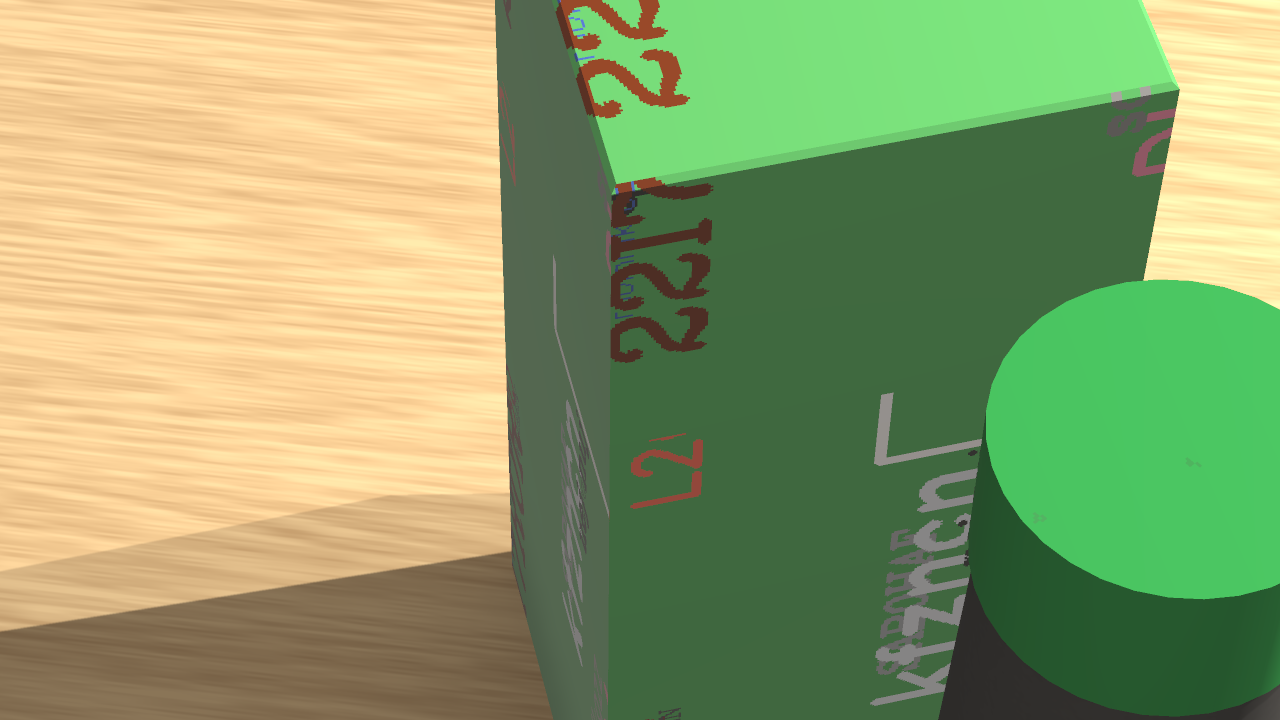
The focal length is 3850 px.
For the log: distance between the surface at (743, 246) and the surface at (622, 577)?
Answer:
2.8 in
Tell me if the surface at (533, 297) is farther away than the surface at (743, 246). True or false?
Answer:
true
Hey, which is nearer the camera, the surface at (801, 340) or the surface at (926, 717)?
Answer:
the surface at (801, 340)
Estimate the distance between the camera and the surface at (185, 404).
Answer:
26.2 in
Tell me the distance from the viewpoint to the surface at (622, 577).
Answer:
20.8 in
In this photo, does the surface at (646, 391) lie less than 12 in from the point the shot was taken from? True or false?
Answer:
false
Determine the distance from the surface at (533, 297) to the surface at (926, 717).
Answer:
3.6 in
